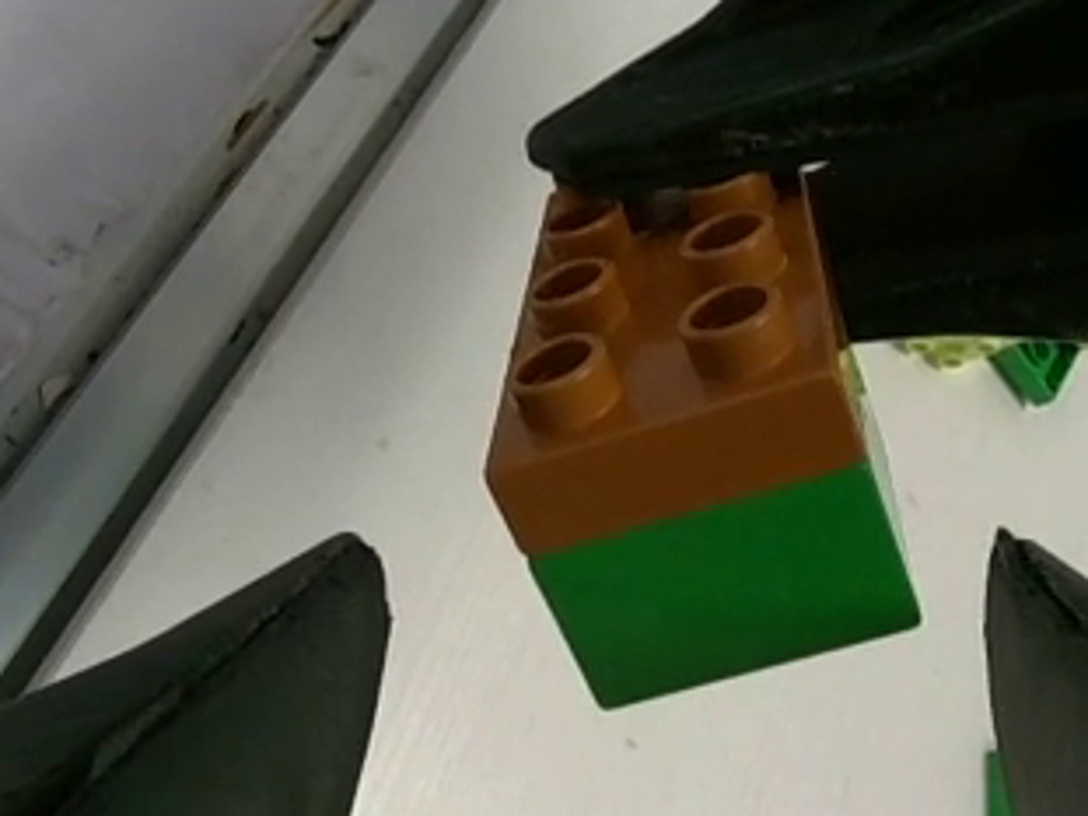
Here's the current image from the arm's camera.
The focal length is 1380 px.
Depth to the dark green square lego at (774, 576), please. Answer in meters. 0.123
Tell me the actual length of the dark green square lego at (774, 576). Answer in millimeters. 31
